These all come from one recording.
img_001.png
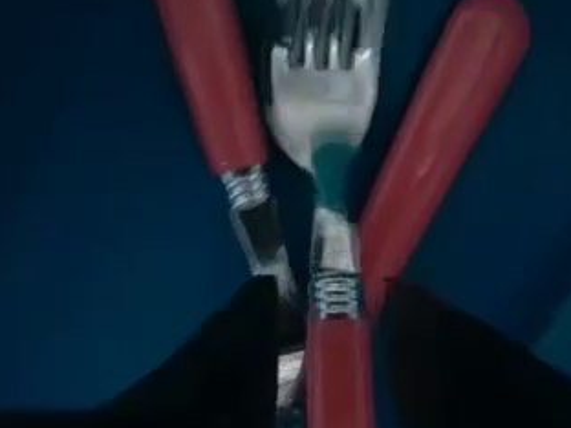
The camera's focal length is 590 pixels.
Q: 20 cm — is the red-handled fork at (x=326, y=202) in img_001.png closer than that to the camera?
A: yes
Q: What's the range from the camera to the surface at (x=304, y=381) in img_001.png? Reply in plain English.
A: That's 14.3 cm.
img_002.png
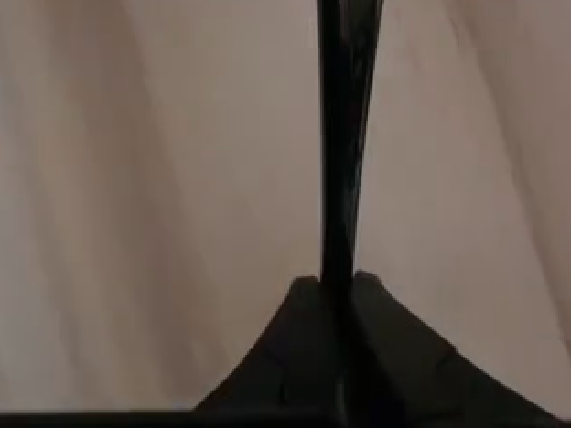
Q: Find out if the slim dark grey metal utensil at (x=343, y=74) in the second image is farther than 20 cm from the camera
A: no
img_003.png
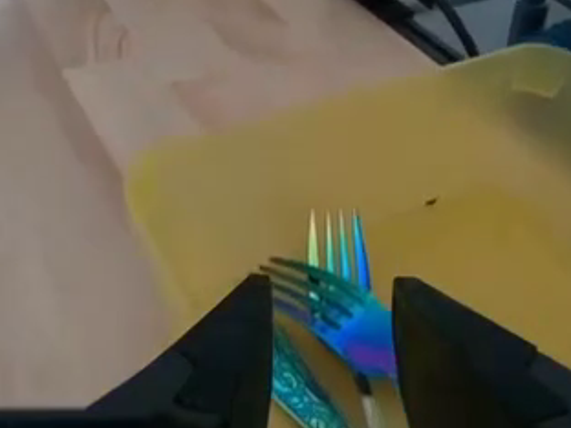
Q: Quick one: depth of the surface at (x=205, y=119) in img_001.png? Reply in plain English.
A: It's roughly 12.9 cm from the lens.
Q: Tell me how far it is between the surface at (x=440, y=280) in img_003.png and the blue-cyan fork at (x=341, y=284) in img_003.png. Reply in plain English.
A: The distance is about 4.7 cm.
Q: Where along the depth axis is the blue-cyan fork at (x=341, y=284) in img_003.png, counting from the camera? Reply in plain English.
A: Estimated at 21.8 cm.
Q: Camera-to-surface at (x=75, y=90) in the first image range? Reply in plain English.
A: Its depth is about 13.9 cm.
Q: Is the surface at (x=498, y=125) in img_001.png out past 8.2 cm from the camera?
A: yes
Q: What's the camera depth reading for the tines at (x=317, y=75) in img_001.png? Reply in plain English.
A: Maybe 12.7 cm.
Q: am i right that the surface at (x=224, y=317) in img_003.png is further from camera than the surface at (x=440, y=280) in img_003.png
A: no
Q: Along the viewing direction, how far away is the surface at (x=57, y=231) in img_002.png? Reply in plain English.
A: Looks like 21.1 cm.
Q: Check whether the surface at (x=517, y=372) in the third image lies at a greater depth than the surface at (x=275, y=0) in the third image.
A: no
